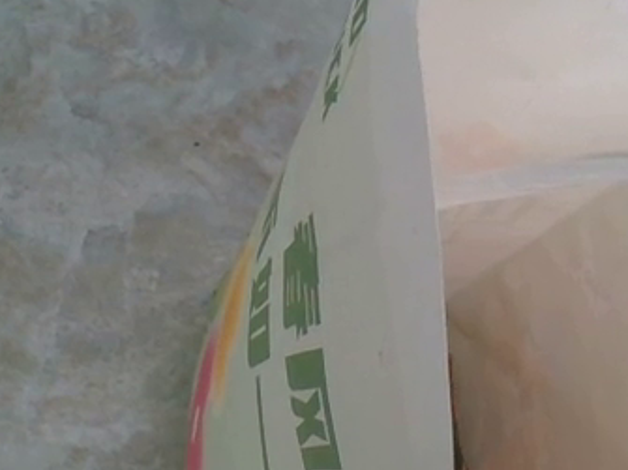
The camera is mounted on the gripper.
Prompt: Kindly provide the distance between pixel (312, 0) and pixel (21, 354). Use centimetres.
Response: Around 24.8 centimetres, point to point.

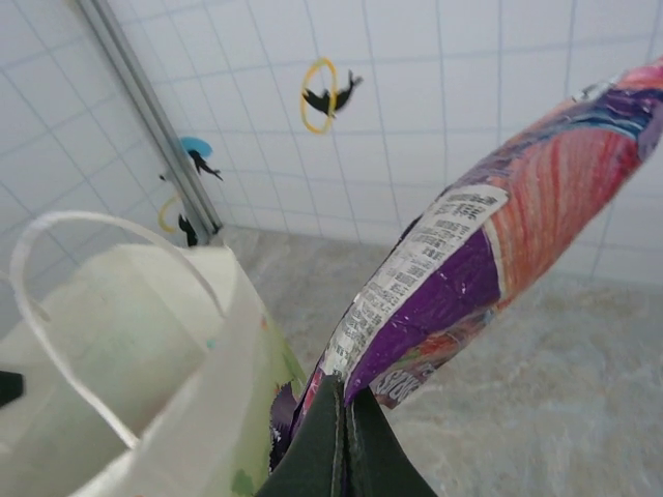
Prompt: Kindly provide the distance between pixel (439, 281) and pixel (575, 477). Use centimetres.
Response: Around 38.2 centimetres, point to point.

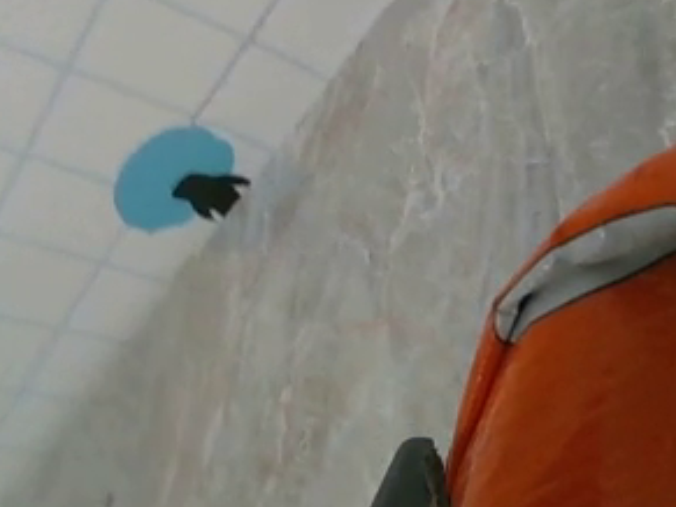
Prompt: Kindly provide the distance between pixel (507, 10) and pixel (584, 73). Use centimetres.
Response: Around 6.1 centimetres, point to point.

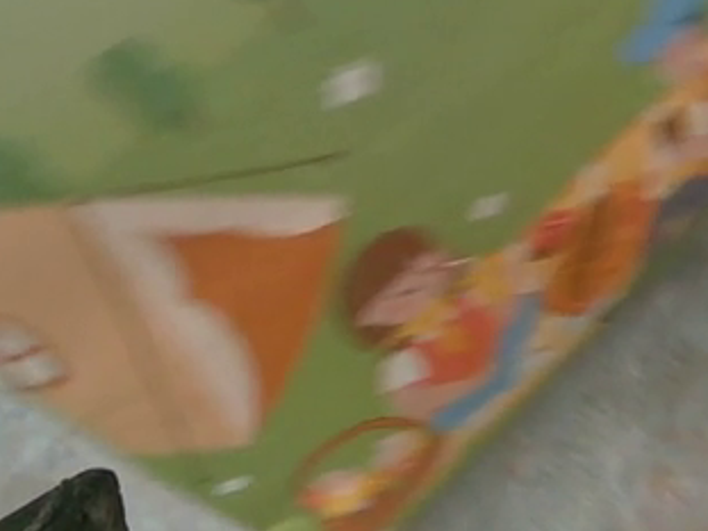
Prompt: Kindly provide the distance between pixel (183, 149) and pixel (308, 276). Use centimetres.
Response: Around 4.1 centimetres, point to point.

